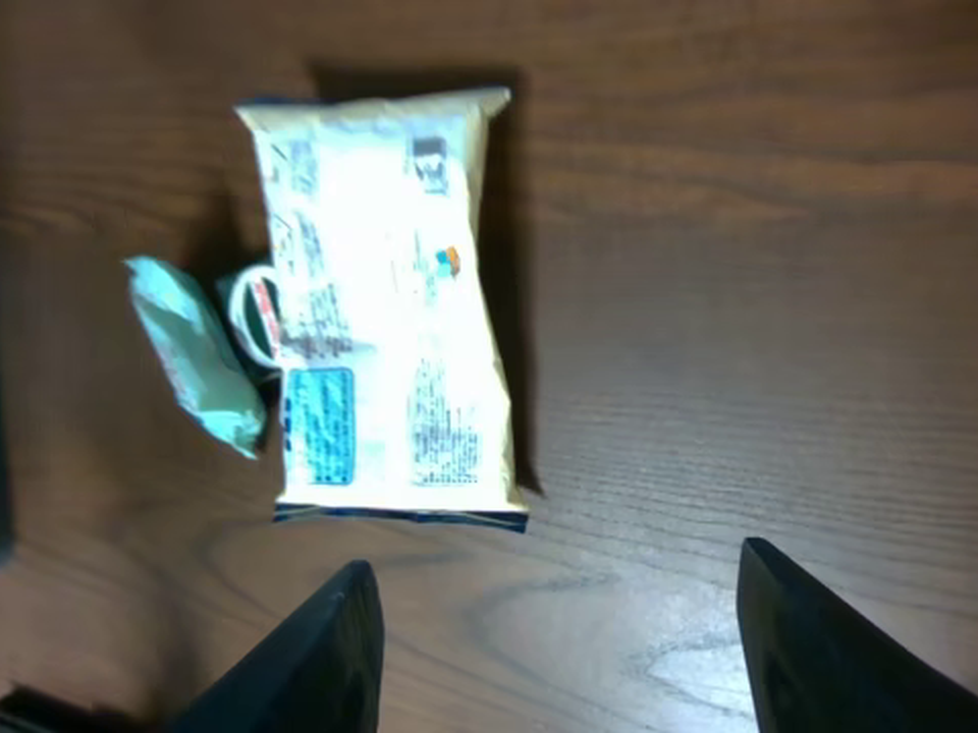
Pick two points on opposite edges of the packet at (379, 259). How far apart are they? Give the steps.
Physical span ≈ 19.6 cm
Endpoints: (373, 100), (390, 515)
Span in pixels = √((390 − 373)² + (515 − 100)²) = 415 px
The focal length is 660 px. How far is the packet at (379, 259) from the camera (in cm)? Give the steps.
Depth = focal length × physical span ÷ span in pixels = 660 × 19.6 ÷ 415 = 31.2 cm
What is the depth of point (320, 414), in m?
0.323
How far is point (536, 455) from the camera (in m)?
0.340
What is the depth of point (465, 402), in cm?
31.8
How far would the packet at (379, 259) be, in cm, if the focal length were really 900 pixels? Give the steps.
Depth = focal length × physical span ÷ span in pixels = 900 × 19.6 ÷ 415 = 42.5 cm
